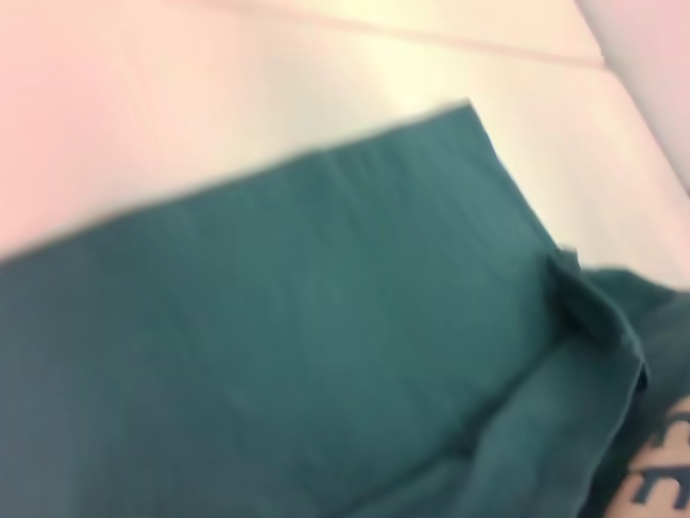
From the camera, how far is the point at <4, 388>? In m, please. ~0.276 m
The point at <459, 248> is how far from the point at <553, 50>? In m, please. ~0.383 m
What's the camera's distance to the point at <455, 499>? In m, please. ~0.361 m
Estimate how far the point at <294, 280> lies from the point at <455, 499> in the physical scene. In m, please. ~0.139 m
Depth estimate for the point at <597, 44>, please. In m, please. ~0.891 m
Any idea how far the point at <597, 44> is from the point at <4, 388>? In m, please. ~0.812 m
Estimate the depth separation of the point at <553, 50> relative to the point at <459, 248>. In m, please. ~0.282 m
